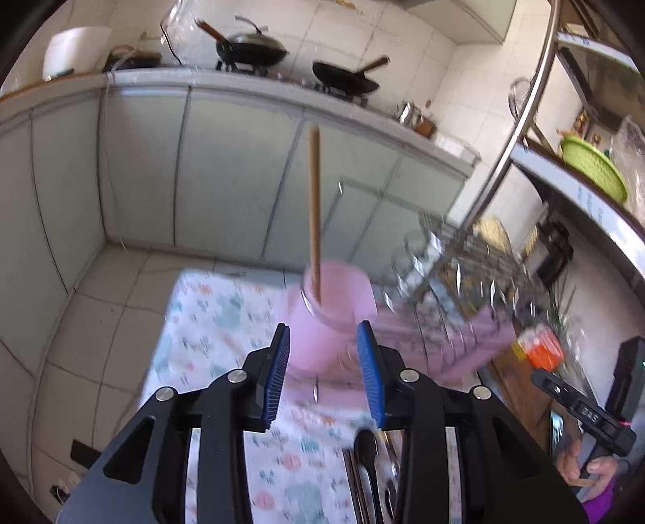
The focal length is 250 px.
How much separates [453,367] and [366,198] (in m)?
0.788

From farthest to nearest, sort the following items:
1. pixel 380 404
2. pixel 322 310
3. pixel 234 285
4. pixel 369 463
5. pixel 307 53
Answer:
1. pixel 307 53
2. pixel 234 285
3. pixel 369 463
4. pixel 322 310
5. pixel 380 404

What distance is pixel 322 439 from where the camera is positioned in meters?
0.232

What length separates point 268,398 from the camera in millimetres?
69

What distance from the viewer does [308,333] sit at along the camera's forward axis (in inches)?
7.67

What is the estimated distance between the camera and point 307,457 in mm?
211

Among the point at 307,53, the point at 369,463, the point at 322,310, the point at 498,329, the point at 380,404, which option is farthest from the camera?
the point at 307,53

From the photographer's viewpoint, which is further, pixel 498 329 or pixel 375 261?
pixel 375 261

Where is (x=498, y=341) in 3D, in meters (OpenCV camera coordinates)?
(0.202, 0.087, 0.225)

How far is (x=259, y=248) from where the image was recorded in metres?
1.023

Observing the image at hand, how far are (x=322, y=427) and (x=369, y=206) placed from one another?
0.870 m

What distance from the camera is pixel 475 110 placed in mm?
871

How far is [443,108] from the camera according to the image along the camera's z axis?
108.5cm

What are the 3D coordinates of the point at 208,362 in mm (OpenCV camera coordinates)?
(-135, 115, 254)

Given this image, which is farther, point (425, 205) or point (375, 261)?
point (375, 261)

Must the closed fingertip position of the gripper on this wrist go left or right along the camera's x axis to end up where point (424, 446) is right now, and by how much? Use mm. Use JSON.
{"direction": "right", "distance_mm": 25}

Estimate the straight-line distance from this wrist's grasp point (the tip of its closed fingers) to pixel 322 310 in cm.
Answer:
4.4

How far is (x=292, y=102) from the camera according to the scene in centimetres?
66.2

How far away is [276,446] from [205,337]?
0.156 metres

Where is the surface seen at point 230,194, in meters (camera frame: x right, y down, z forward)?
(-0.337, -0.257, 0.835)

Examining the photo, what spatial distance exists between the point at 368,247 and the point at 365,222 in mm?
140

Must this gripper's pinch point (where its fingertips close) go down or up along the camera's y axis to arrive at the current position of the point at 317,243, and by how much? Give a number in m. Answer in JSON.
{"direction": "up", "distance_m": 0.050}

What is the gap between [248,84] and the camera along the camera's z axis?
588 mm

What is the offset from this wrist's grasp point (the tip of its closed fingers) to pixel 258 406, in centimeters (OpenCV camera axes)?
(-2.0, 0.9, -6.5)

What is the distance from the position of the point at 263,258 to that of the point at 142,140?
0.707 metres

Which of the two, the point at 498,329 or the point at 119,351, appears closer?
the point at 498,329

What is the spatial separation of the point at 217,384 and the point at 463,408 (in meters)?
0.080
